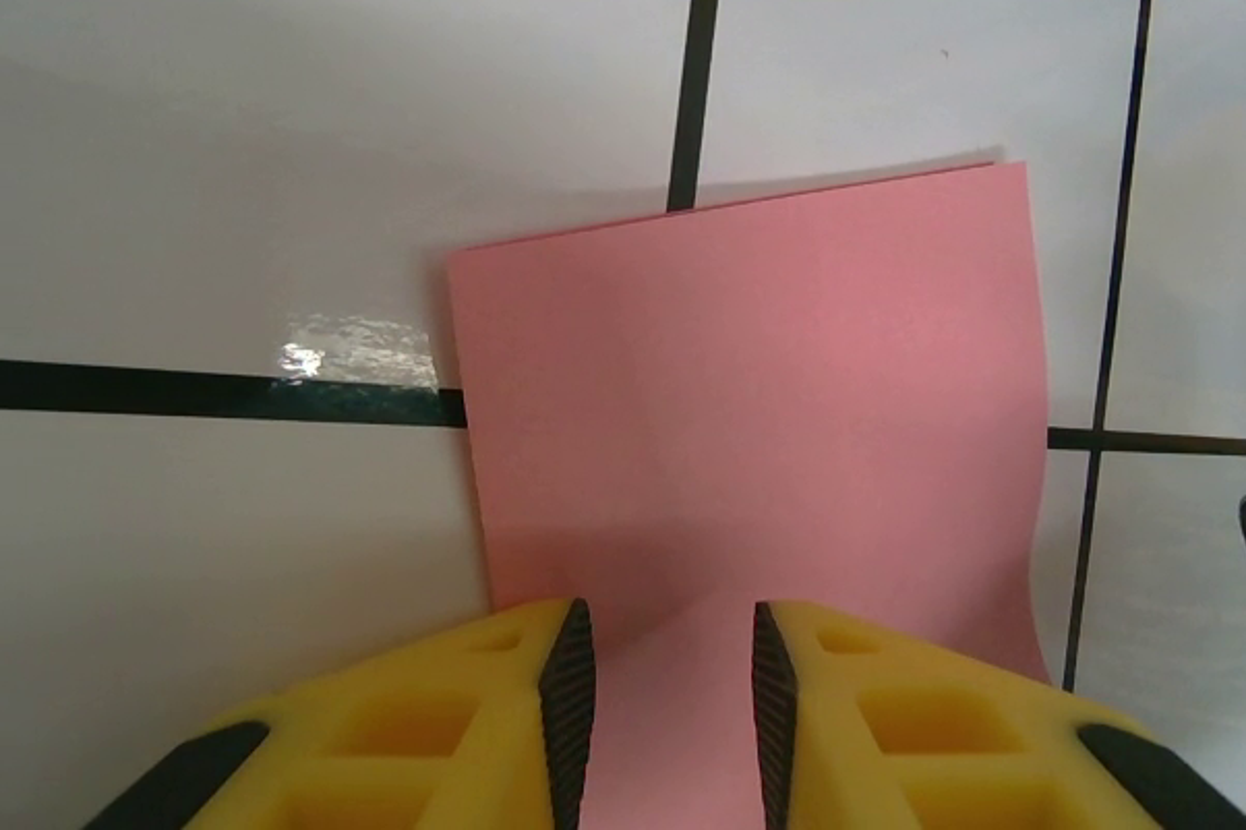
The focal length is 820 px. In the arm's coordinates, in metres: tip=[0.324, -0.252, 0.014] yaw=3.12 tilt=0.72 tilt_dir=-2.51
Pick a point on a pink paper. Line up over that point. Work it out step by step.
Pink paper: pixel (742, 404)
Spot straight below the gripper: (636, 615)
Error right in the image: about 0.014 m
Error up in the image: about 0.024 m
Image right, in the arm's axes = (cos(yaw), sin(yaw)) = (cos(3.12), sin(3.12)) = (-1.000, 0.022)
Image up, in the arm's axes = (-sin(yaw), cos(yaw)) = (-0.022, -1.000)
Move = error right * image right + error up * image up = 0.014 * (-1.000, 0.022) + 0.024 * (-0.022, -1.000) = (-0.015, -0.024) m
Target = tip + move = (0.324, -0.252) + (-0.015, -0.024) = (0.309, -0.276) m
Distance to move = sqrt((-0.015)^2 + (-0.024)^2) = 0.028 m
Lined up before the move (within 0.02 m)? 0.028 >= 0.02, so no
